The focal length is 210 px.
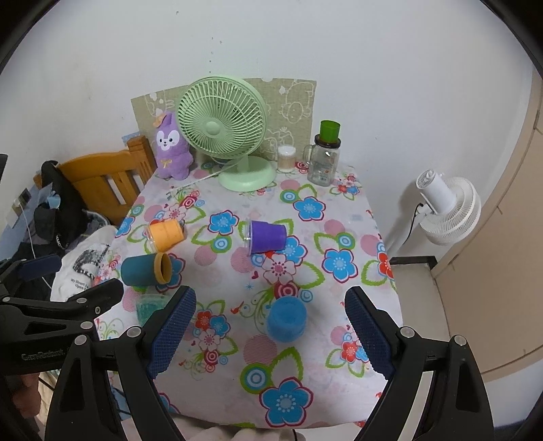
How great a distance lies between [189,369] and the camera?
28.8cm

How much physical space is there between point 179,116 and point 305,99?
1.191 feet

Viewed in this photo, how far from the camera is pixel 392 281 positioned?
1.291 ft

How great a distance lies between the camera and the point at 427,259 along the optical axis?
1.190 metres

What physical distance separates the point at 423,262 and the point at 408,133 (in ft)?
3.528

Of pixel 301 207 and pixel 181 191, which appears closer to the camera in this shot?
pixel 301 207

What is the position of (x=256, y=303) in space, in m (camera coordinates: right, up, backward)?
(-0.025, -0.133, -0.375)

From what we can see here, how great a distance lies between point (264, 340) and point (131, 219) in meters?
0.493

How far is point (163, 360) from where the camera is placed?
2.82 inches

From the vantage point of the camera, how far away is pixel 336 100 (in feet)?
1.689

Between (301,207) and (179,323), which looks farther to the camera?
(301,207)

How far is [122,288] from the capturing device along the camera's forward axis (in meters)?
0.125

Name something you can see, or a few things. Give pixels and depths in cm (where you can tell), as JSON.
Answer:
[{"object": "orange cup", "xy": [166, 233], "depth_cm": 41.9}, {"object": "clear teal cup", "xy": [149, 306]}, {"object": "purple cup", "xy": [266, 235], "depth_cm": 40.6}, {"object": "blue cup", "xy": [286, 318], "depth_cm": 28.1}]

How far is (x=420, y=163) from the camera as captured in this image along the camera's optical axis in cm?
63.9

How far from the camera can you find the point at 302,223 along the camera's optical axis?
1.642 ft

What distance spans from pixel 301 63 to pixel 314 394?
0.757m

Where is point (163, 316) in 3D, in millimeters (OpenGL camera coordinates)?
(-51, -40, -85)

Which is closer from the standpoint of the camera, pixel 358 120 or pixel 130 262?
pixel 130 262
